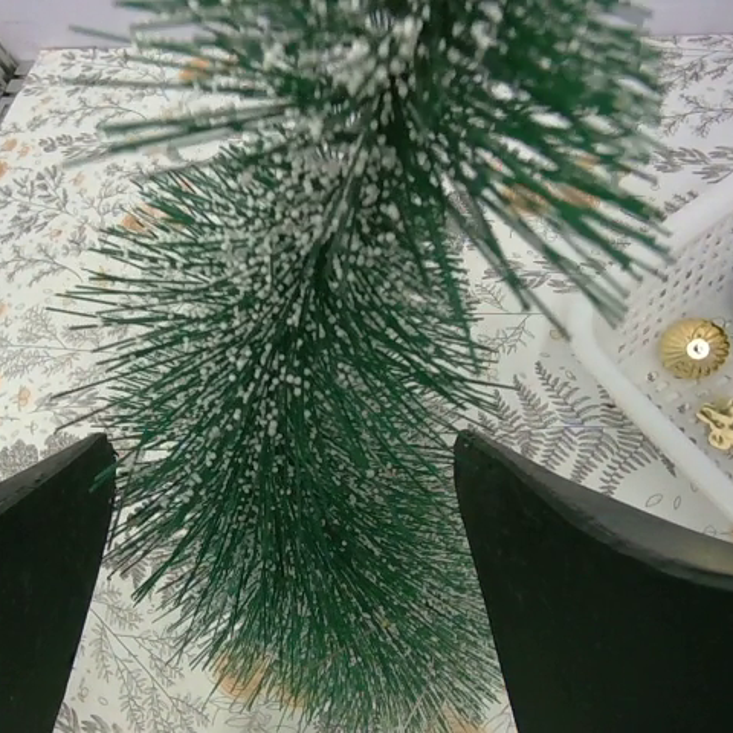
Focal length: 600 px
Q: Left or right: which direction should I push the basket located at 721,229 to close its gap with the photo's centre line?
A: left
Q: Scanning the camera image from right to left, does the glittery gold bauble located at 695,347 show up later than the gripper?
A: no
